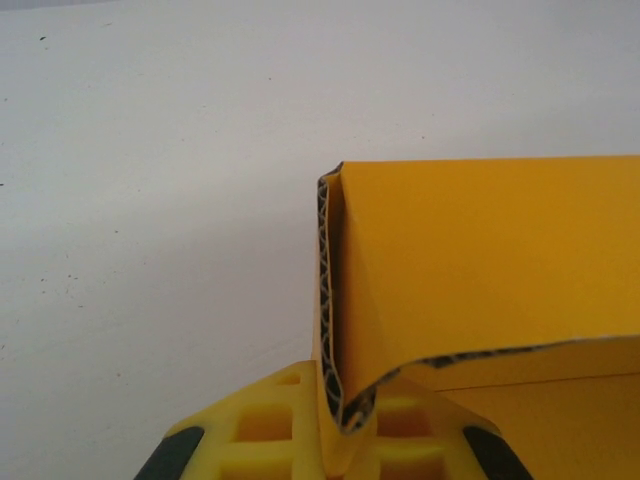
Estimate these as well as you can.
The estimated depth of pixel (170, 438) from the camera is 2.4 inches.
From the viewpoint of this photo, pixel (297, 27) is 12.5 inches away.
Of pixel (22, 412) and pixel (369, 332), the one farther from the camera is pixel (22, 412).
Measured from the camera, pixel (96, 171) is 7.7 inches away.
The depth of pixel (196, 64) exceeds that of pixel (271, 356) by 4.7 inches.
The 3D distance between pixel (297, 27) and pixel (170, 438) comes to 12.9 inches.
